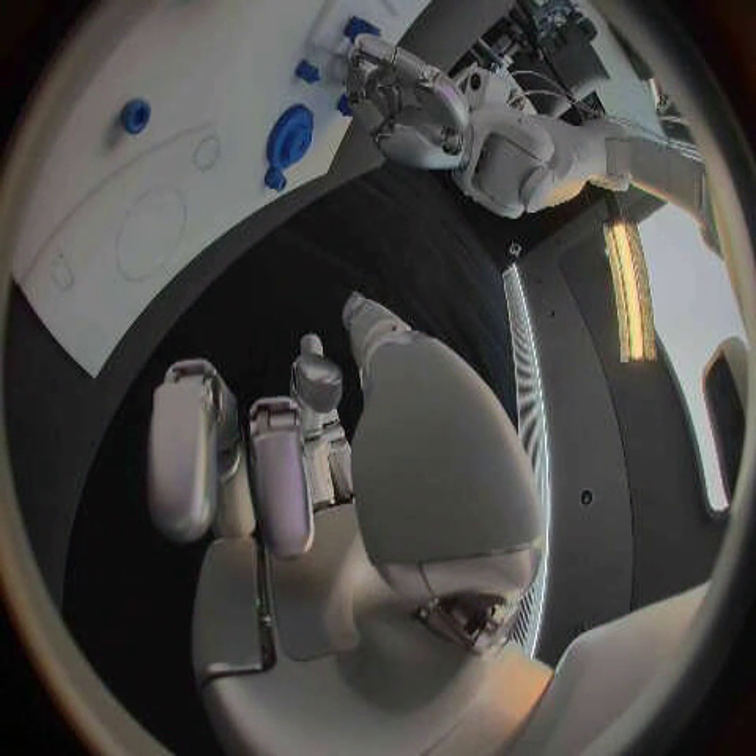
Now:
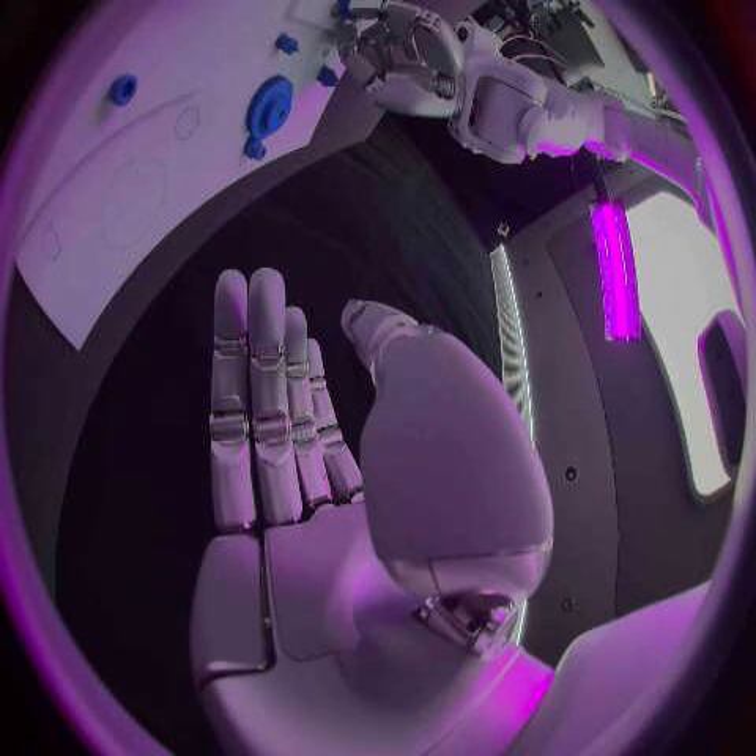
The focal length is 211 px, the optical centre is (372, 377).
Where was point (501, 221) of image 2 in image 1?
[513, 241]
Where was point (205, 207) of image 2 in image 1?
[227, 237]
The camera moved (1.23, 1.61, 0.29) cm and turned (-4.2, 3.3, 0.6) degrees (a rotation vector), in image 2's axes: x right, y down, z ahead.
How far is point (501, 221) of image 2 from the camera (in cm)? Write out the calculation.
In image 1: (513, 241)
Lens distortion: too large to triangulate
Depth ≈ 211.7 cm
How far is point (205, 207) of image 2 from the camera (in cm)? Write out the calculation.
In image 1: (227, 237)
Lens distortion: too large to triangulate
Depth ≈ 17.5 cm
